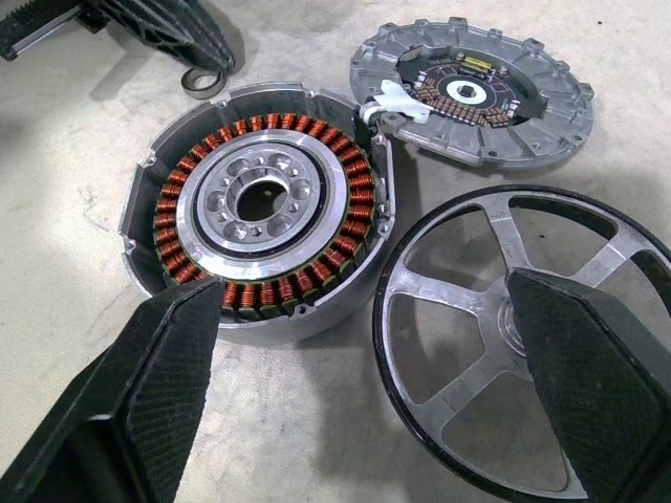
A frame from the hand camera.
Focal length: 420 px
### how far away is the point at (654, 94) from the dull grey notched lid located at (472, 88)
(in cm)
8.0 centimetres

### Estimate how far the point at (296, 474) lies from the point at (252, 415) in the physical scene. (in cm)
2.1 centimetres

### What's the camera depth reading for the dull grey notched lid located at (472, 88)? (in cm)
15.5 centimetres

